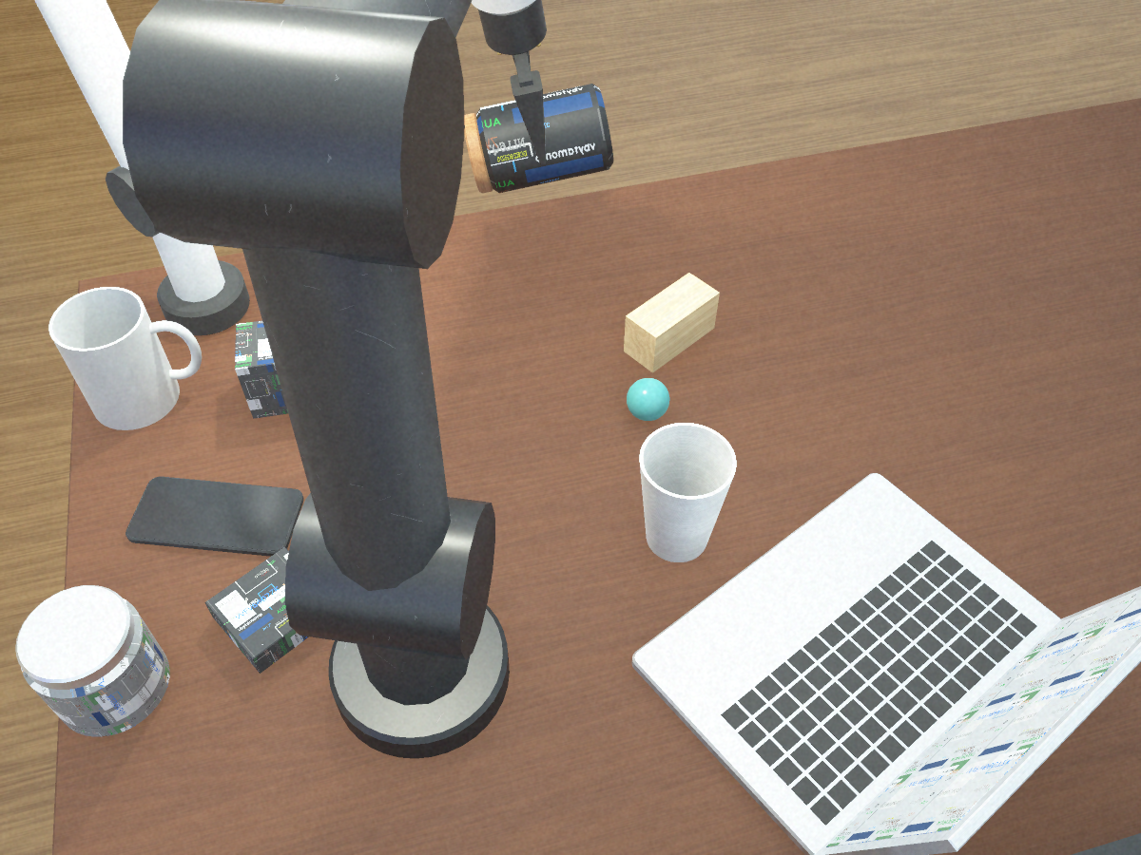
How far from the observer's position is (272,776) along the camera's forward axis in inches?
31.31

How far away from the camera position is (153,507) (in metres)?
0.95

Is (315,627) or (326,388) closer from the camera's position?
(326,388)

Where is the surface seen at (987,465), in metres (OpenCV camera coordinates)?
(0.402, 0.037, 0.989)

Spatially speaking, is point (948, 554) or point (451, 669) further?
point (948, 554)

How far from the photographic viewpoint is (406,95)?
0.41 metres

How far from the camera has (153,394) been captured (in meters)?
1.00

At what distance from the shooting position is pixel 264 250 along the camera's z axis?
472 mm

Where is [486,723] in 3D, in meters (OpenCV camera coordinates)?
(-0.067, 0.235, 0.812)

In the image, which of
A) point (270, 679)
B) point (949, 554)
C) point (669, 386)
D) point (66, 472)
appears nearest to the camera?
point (270, 679)

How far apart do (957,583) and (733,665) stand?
8.50 inches

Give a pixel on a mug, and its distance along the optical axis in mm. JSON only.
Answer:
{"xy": [125, 366], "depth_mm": 959}

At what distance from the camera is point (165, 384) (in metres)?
1.01

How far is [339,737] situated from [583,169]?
0.61 metres

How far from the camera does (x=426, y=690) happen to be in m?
0.78

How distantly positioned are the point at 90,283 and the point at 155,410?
9.40 inches

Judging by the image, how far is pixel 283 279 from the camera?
1.577 ft

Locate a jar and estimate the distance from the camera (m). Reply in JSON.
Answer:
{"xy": [92, 660], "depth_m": 0.753}

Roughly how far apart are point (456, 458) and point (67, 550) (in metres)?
0.36
